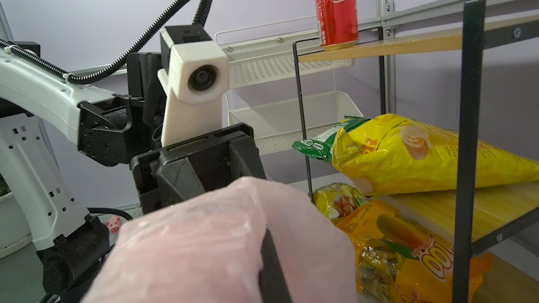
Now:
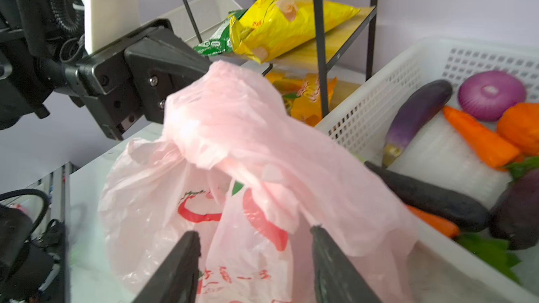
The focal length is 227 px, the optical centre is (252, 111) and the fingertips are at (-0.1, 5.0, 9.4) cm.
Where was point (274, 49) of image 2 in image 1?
[384, 186]
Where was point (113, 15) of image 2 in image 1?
[191, 120]
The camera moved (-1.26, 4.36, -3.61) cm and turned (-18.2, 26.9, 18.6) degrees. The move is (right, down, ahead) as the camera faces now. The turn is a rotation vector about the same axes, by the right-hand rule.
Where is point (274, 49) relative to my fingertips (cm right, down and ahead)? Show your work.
Same point in image 1: (384, 186)
Lens distortion: small, but non-square pixels can throw off triangulation
Depth ~ 32.3 cm
Right of the camera ~ 3.1 cm
Down from the camera ~ -8.2 cm
From the fingertips = (right, down, depth) - fingertips = (3.1, -8.2, 32.3) - (-0.1, 5.0, 9.4) = (3.2, -13.2, 22.9) cm
Is that point where the fingertips would close? no
